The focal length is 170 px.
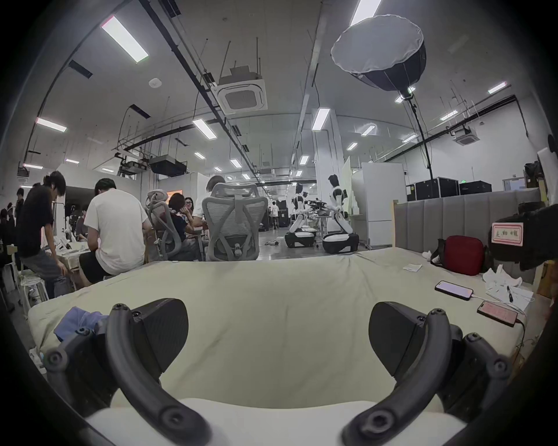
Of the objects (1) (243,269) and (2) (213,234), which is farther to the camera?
(2) (213,234)

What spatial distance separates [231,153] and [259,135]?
1.523 m

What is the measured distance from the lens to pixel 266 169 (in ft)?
24.947

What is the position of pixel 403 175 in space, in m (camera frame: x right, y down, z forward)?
(2.594, -1.006, 2.747)

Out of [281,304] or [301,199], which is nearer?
[281,304]

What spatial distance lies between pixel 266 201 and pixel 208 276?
735 millimetres

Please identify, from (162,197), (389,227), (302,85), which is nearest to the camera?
(162,197)

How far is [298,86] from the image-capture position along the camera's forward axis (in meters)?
3.853

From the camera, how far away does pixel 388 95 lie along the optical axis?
12.208ft

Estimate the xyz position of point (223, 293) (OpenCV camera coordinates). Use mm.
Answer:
(-223, 280, 597)

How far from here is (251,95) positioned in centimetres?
260.8

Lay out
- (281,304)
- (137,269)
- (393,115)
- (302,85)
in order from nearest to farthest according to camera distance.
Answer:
(281,304) < (137,269) < (302,85) < (393,115)

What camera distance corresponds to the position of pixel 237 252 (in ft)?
4.146

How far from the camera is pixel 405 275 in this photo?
0.581 m

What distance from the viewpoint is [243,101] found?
276.8 centimetres

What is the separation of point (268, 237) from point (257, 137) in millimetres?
4405

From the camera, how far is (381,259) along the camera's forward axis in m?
0.863

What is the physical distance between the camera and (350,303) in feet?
1.522

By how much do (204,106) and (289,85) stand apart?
2.693 metres

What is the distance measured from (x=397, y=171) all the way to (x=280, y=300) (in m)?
3.573

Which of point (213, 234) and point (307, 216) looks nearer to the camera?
point (213, 234)

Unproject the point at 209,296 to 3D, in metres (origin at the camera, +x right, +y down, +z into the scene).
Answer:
(-0.275, 0.285, 0.570)

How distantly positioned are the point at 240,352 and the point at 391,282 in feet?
1.979
